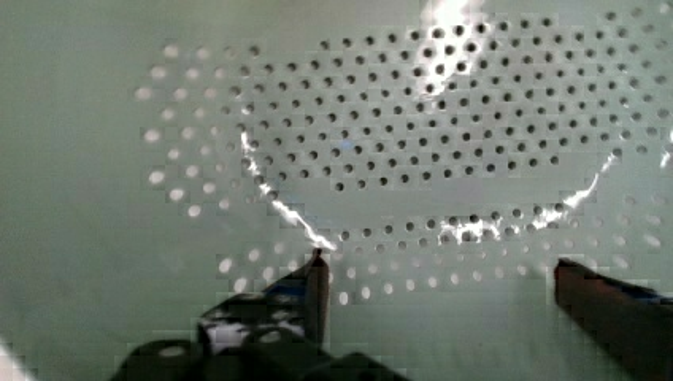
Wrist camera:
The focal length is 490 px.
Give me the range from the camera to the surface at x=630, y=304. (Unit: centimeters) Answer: 13 centimeters.
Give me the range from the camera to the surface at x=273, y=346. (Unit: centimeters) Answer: 10 centimeters.
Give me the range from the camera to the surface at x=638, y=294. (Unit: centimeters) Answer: 13 centimeters.
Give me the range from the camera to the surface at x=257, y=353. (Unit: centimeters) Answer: 10 centimeters.
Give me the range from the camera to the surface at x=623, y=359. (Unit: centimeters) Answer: 13 centimeters.
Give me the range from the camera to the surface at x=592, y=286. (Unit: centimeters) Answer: 15 centimeters.
